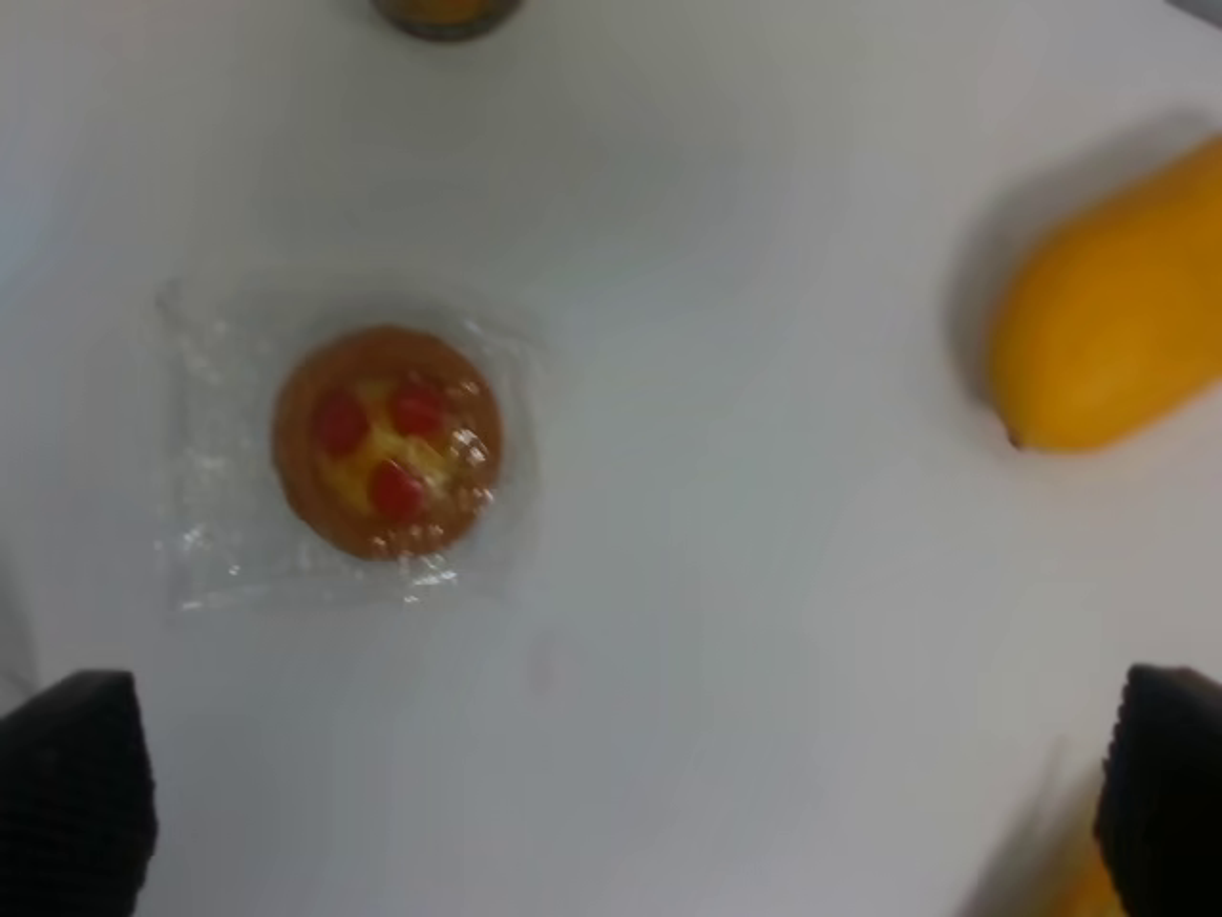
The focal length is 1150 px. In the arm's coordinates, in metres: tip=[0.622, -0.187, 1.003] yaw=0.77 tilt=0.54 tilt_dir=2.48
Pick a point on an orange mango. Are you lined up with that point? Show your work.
Orange mango: at (1119, 306)
Going straight down, the gripper lands at: (687, 674)
Error right in the picture: about 0.121 m
Error up in the picture: about 0.102 m
Picture right, in the arm's axes = (cos(yaw), sin(yaw)) = (cos(0.77), sin(0.77)) = (0.718, 0.696)
Picture up, in the arm's axes = (-sin(yaw), cos(yaw)) = (-0.696, 0.718)
Move = error right * picture right + error up * picture up = 0.121 * (0.718, 0.696) + 0.102 * (-0.696, 0.718) = (0.016, 0.157) m
Goal = tip + move = (0.622, -0.187) + (0.016, 0.157) = (0.638, -0.030) m
Distance to move = sqrt(0.016^2 + 0.157^2) = 0.158 m
Lined up (within 0.02 m)? 0.158 >= 0.02, so no
